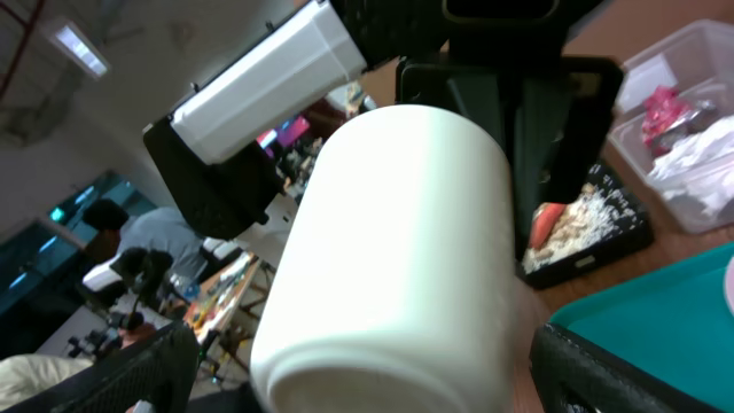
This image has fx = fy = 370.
[INFO] estimated depth of the bright ceiling light strip at pixel (70,46): 309.2cm.
[INFO] range to point (556,207): 55.4cm.
[INFO] estimated depth of point (571,70): 16.0cm.
[INFO] extra camera distance point (685,330) compared to point (515,143): 22.8cm.
[INFO] viewer distance to point (360,224): 8.1cm.
[INFO] measured depth of point (532,24): 14.8cm.
[INFO] point (423,172) observed depth: 9.2cm.
[INFO] Distance (point (515,143), the bright ceiling light strip at pixel (70,46)): 409.6cm.
